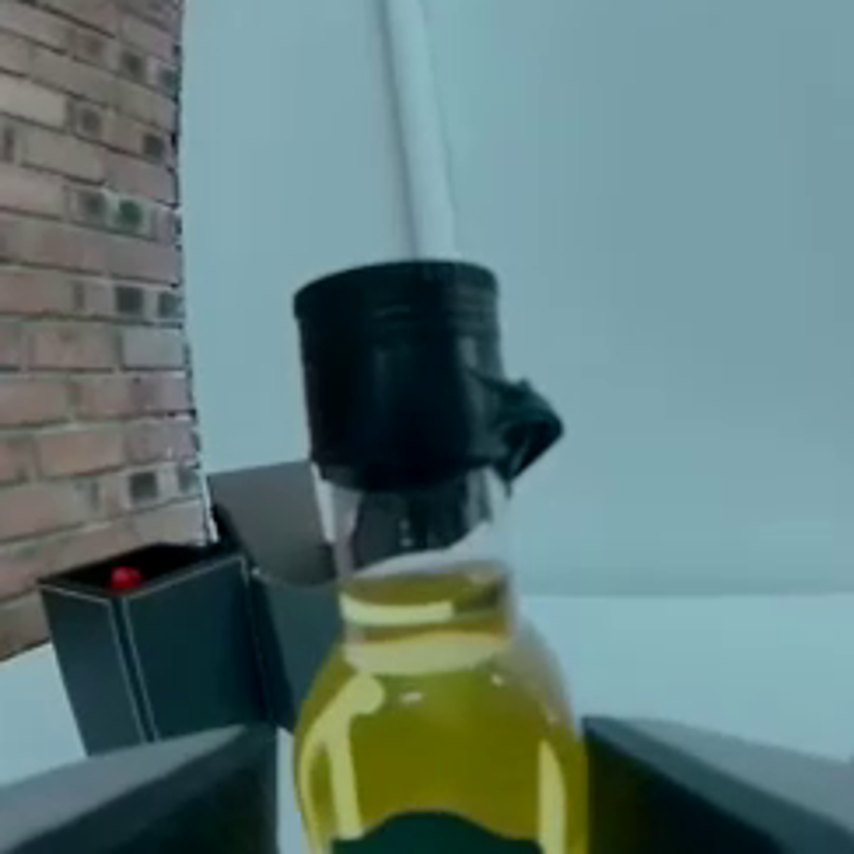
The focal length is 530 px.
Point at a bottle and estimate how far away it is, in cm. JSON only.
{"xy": [435, 754], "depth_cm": 8.2}
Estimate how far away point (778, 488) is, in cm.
39.8
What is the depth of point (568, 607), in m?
0.444
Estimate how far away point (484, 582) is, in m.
0.076
